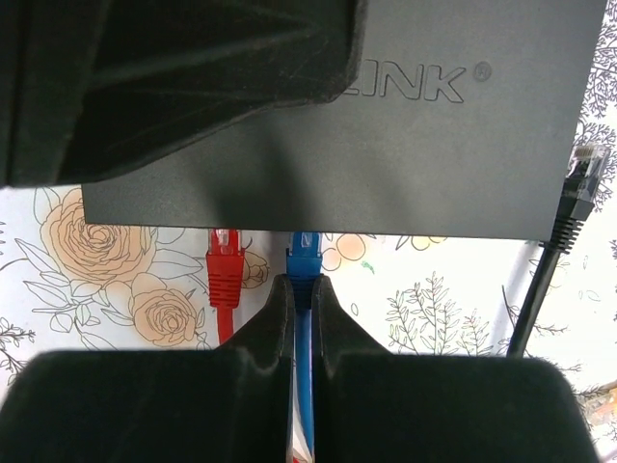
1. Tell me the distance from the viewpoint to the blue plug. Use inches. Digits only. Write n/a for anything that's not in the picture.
5.5
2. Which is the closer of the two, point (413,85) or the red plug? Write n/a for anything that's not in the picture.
point (413,85)
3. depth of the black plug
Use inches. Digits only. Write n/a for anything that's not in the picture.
5.7
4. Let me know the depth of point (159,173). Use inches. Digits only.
4.6
